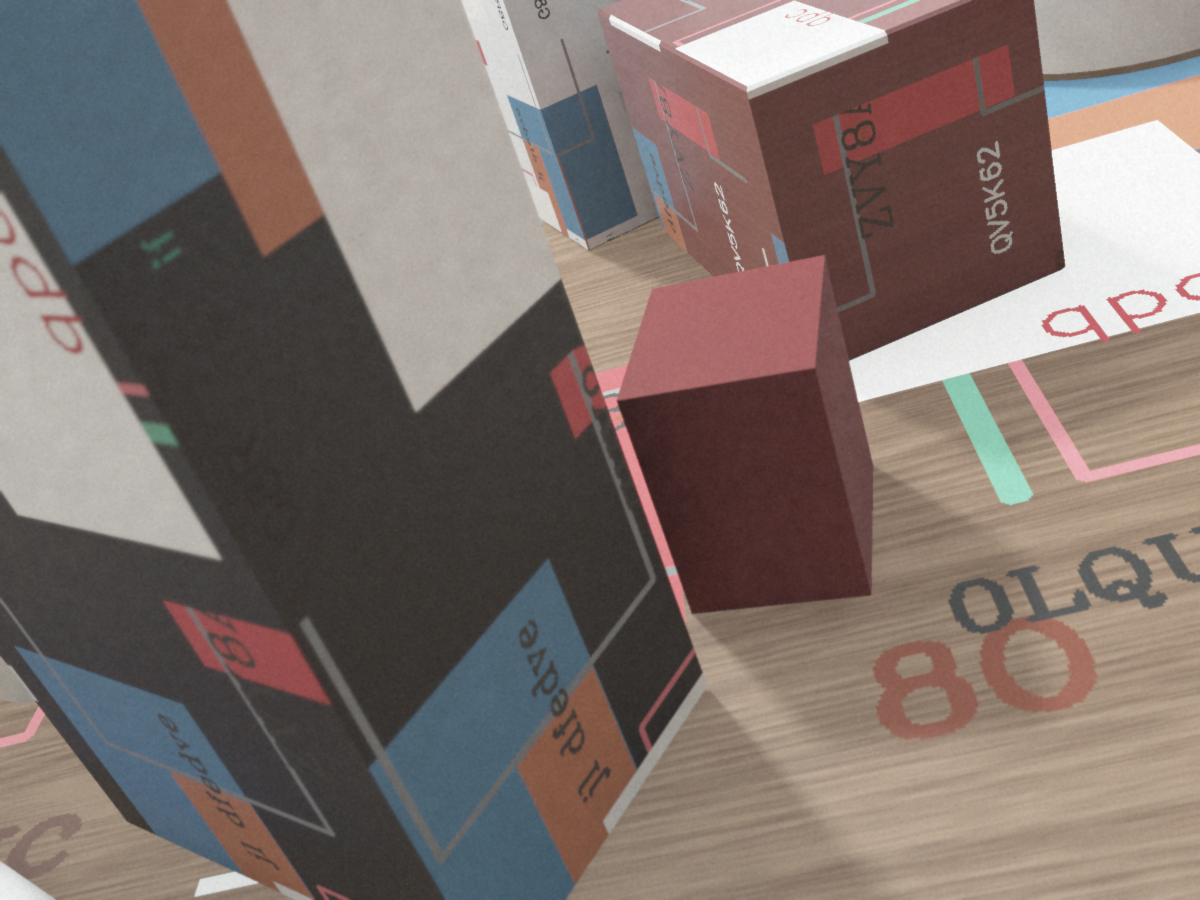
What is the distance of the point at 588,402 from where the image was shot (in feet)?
0.607

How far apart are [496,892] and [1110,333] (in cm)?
18.4

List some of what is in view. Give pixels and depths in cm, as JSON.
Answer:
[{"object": "block", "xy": [753, 438], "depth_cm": 21.2}]

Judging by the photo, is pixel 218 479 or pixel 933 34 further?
pixel 933 34

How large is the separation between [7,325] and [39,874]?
0.145 metres

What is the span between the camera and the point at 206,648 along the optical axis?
0.524 ft

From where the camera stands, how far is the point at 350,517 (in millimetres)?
149

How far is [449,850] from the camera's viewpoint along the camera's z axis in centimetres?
16.8

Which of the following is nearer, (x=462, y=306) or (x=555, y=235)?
(x=462, y=306)

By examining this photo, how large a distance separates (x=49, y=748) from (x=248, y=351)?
17.2 centimetres

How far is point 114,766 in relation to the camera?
0.219m

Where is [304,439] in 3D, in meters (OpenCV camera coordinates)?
(-0.034, -0.001, 0.142)

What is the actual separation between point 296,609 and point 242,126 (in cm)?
5.5

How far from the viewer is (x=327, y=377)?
14.4cm

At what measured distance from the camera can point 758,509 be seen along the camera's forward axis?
221mm

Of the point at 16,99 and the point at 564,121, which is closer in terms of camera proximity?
the point at 16,99

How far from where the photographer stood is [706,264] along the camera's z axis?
36.0 cm

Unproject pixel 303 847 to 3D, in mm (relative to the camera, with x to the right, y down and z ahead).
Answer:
(-45, 61, 188)
